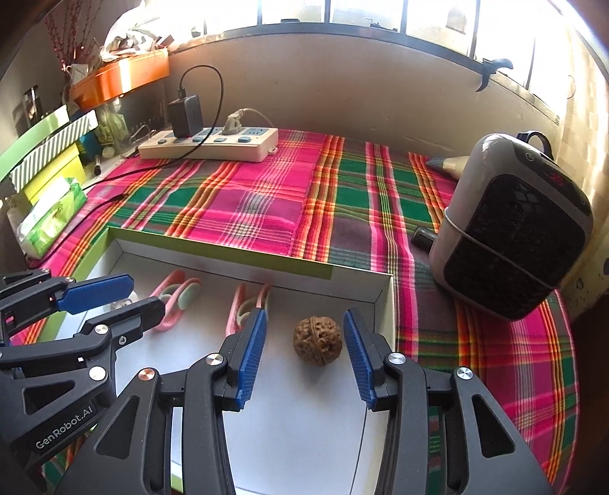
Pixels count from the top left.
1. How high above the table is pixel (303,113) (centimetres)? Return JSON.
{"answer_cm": 2.0}
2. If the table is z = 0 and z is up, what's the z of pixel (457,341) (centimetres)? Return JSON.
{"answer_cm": 0.0}
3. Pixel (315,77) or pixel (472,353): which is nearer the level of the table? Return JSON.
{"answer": "pixel (472,353)"}
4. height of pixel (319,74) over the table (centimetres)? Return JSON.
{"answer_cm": 10.4}
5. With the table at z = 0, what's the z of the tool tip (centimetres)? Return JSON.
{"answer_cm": 2.3}
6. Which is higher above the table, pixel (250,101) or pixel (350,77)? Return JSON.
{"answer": "pixel (350,77)"}
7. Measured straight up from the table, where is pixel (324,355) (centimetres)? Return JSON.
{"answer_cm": 2.0}
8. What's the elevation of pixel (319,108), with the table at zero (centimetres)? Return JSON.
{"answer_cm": 3.4}
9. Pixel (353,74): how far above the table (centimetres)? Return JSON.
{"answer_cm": 11.3}
